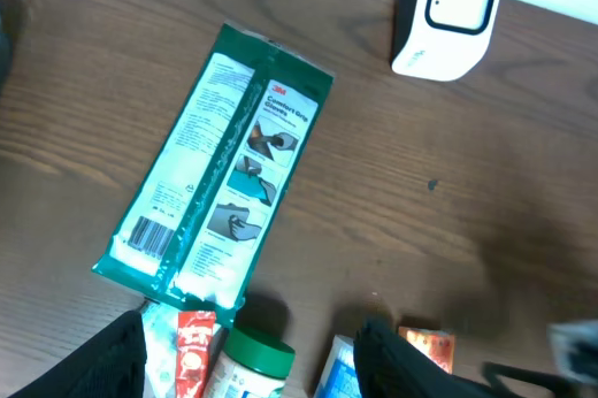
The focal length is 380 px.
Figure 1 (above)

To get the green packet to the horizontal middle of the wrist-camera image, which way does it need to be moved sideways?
right
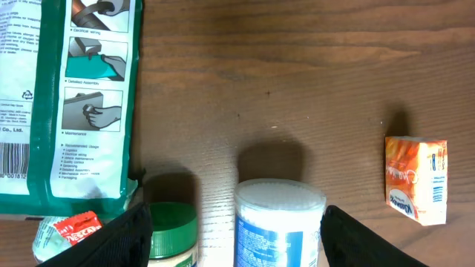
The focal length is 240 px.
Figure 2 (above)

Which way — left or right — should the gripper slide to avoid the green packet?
right
